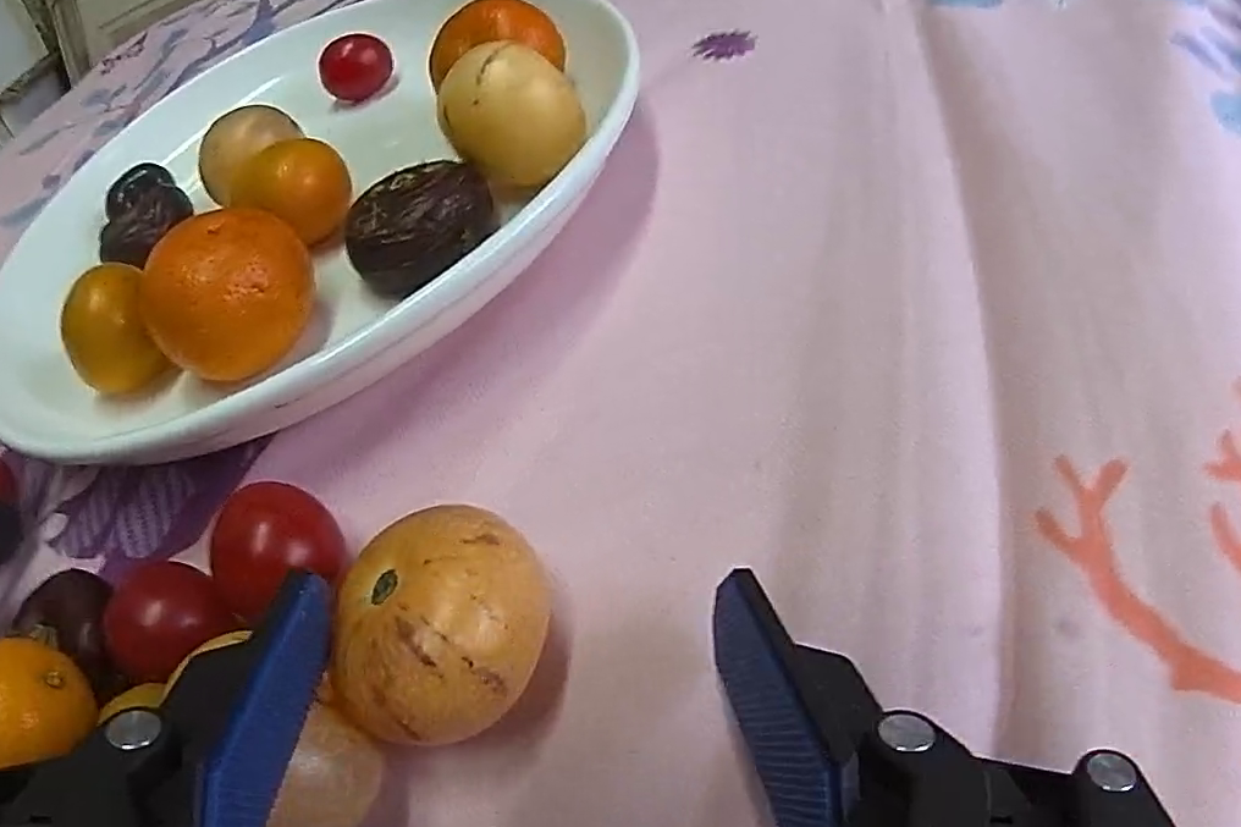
[request] Which of these two is further from the camera: the pale round fruit @ (509,112), the big tan fruit @ (442,608)?
[reply] pale round fruit
[request] Am I right that the big tan fruit @ (442,608) is wider than 0.7 inches?
[reply] Yes.
